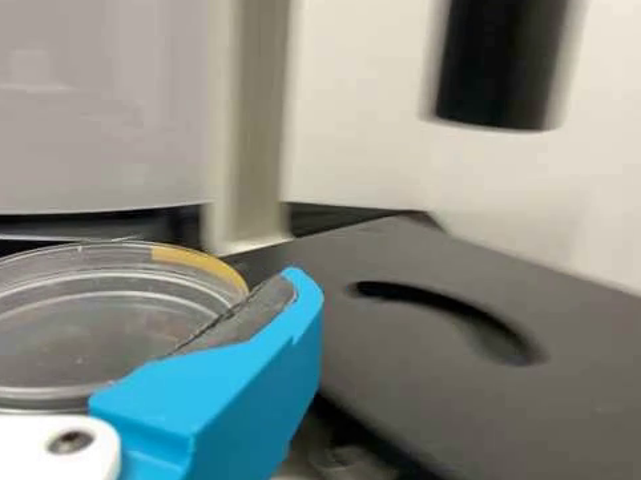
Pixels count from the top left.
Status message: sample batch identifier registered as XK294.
<question>Find the distance between the dark tube near [507, 27] and the camera. Answer in cm. Roughly is fine. Answer in JSON.</question>
<answer>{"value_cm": 20}</answer>
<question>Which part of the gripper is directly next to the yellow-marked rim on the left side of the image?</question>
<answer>The blue finger with a grey pad</answer>
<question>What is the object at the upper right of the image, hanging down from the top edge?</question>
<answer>A black cylindrical part</answer>
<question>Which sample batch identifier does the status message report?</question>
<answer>The status message reports the sample batch identifier XK294.</answer>
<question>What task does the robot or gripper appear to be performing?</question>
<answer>It appears to be handling a clear, round dish beside laboratory equipment.</answer>
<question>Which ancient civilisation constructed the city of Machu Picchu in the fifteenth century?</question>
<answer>Machu Picchu was constructed by the Inca civilisation.</answer>
